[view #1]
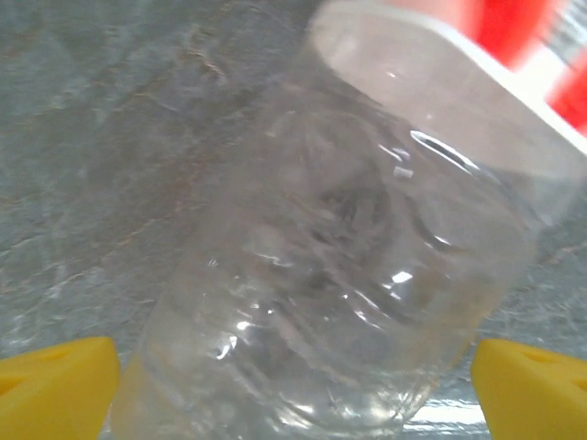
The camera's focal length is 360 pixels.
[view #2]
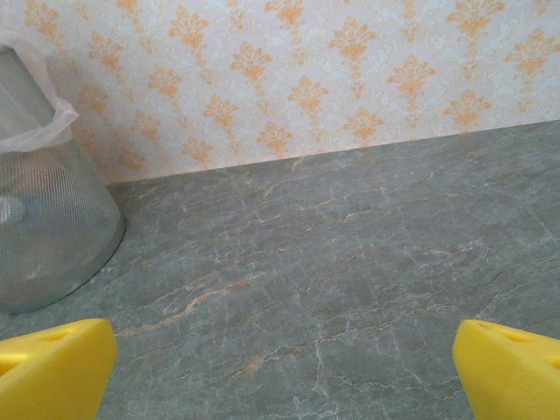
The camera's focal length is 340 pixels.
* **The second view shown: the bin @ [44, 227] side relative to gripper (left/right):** Left.
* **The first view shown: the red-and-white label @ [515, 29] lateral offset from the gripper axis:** 6.7 centimetres right.
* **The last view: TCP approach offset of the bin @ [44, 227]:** 29.0 centimetres.
